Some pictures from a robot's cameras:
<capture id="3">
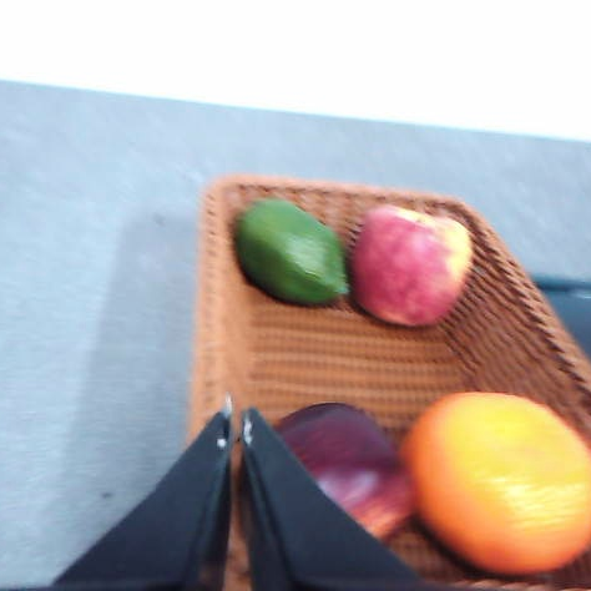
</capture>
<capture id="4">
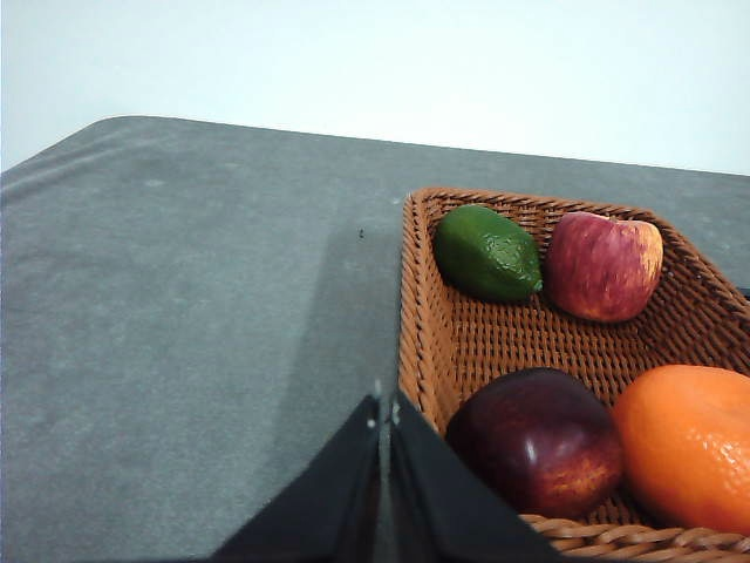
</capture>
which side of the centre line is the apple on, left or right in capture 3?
right
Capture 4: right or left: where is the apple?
right
